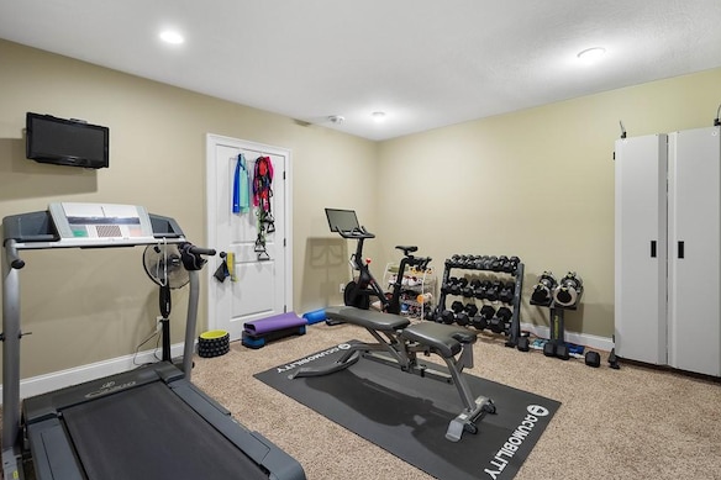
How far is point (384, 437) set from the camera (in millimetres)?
2165

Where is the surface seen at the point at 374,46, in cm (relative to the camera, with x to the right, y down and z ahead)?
(11, -152, 270)

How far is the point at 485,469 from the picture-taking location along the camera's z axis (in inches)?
73.4

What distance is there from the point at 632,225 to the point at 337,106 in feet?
10.6

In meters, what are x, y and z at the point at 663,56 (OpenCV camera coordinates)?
(2.49, -1.51, 2.79)

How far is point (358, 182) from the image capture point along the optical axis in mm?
5475

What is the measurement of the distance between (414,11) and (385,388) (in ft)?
9.01

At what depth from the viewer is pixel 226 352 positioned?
11.9 feet

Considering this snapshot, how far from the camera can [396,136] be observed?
542 cm

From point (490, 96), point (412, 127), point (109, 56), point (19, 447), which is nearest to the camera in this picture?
point (19, 447)

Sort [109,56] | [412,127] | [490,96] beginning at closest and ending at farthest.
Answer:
1. [109,56]
2. [490,96]
3. [412,127]

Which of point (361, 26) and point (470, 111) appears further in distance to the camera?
point (470, 111)

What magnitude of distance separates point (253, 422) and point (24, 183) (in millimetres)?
2538

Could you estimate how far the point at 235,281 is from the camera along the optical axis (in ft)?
13.3

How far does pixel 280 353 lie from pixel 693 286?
3.74 meters

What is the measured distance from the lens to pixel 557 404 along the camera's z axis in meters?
2.52

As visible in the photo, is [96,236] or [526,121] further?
[526,121]

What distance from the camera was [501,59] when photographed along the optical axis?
2.90 metres

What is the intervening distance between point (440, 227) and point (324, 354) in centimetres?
244

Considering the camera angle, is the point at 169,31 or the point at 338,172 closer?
the point at 169,31

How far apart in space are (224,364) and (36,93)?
2.70m

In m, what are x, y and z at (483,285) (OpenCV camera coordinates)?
(1.48, 0.54, 4.20)

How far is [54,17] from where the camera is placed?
93.6 inches
